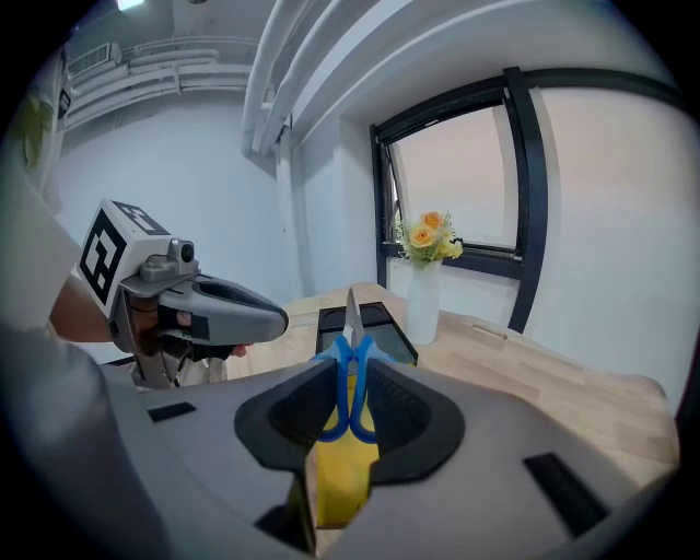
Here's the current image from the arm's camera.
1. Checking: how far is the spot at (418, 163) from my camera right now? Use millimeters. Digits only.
931
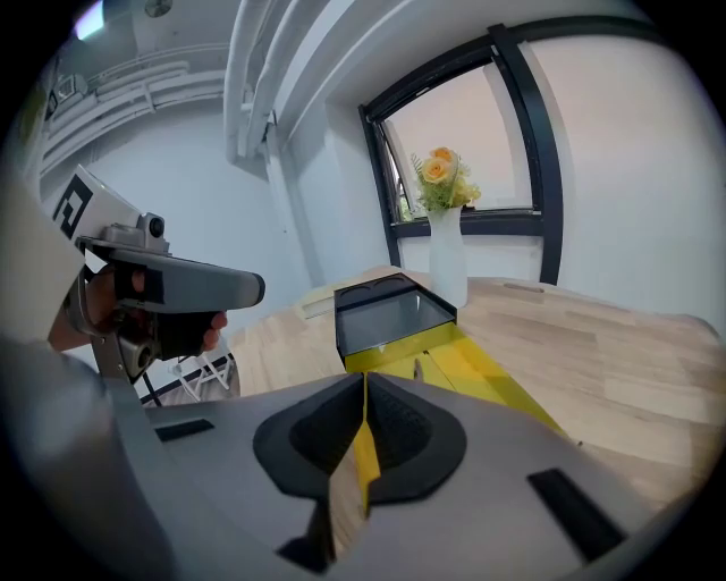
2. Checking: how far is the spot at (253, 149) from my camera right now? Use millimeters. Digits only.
1204
